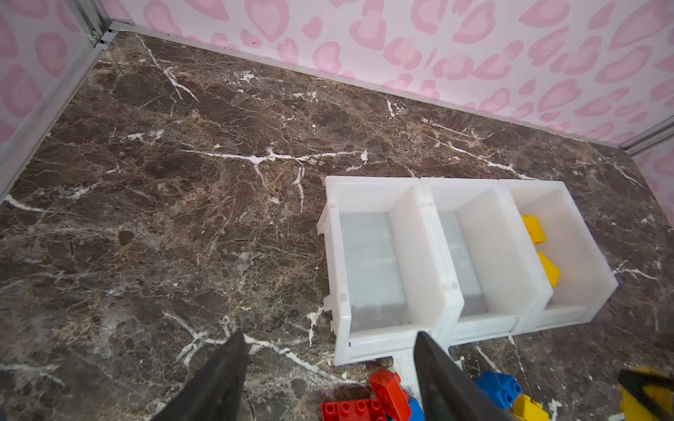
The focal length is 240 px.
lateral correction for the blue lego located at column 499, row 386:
right
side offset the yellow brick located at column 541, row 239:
right 32.0 centimetres
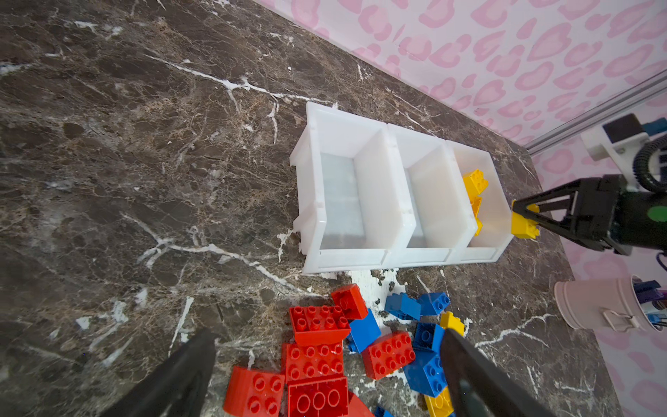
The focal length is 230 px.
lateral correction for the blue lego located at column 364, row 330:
right
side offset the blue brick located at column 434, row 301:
right 14.5 centimetres
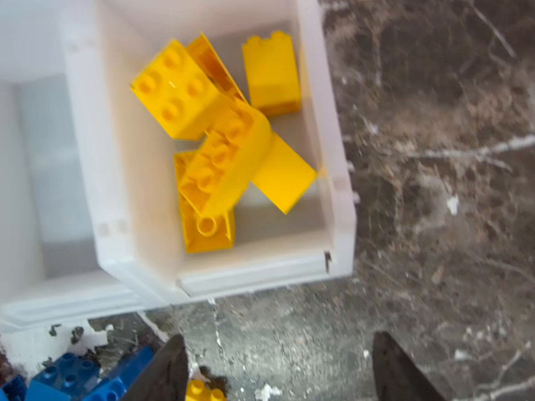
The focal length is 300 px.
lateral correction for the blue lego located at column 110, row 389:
left
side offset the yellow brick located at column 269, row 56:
left 0.6 centimetres
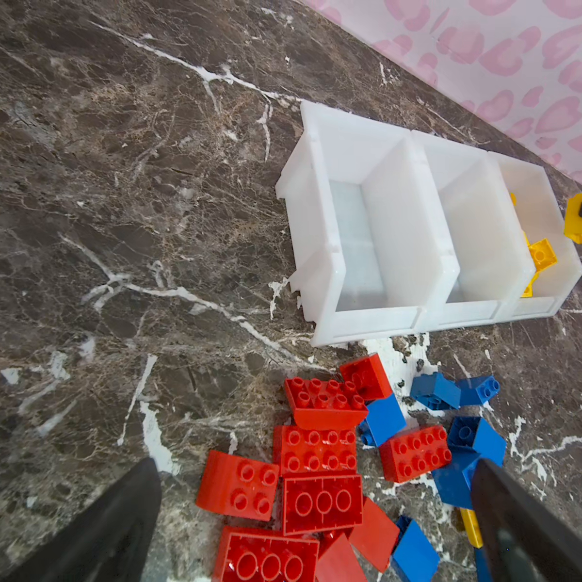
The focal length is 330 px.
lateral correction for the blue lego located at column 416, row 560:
right
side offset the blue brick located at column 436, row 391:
right 11.2 centimetres
